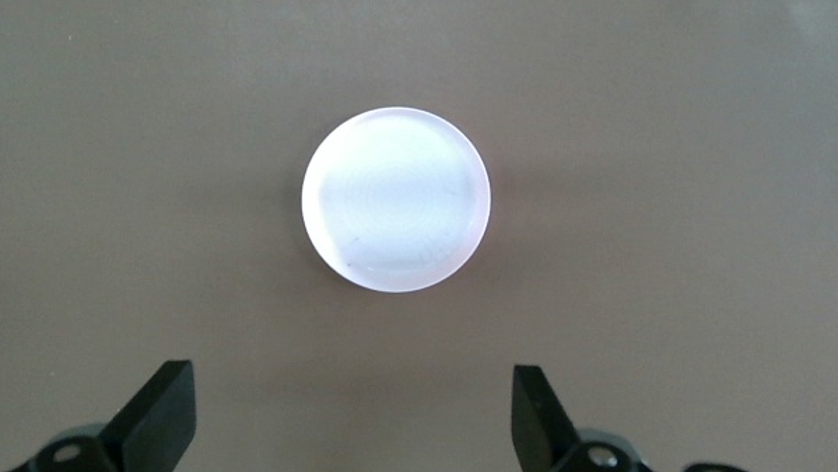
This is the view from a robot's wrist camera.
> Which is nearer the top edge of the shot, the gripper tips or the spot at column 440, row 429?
The gripper tips
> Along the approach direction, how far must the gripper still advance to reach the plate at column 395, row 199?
38.1 cm
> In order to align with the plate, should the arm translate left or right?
Right
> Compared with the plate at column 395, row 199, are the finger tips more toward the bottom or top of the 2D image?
Bottom
